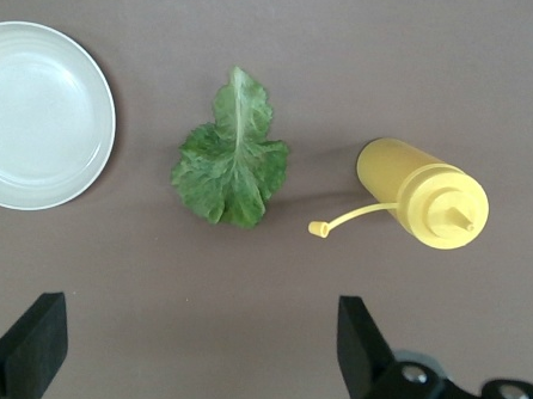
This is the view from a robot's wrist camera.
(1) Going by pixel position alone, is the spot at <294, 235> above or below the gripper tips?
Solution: The spot at <294, 235> appears above the gripper tips in the photo.
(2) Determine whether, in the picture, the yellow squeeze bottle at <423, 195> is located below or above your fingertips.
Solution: The yellow squeeze bottle at <423, 195> appears above the fingertips in the picture.
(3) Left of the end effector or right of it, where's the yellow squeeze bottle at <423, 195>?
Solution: The answer is right.
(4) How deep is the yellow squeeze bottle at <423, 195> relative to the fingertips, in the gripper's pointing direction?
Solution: 17.9 centimetres more.
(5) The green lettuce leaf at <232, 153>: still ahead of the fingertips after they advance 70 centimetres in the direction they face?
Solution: No.
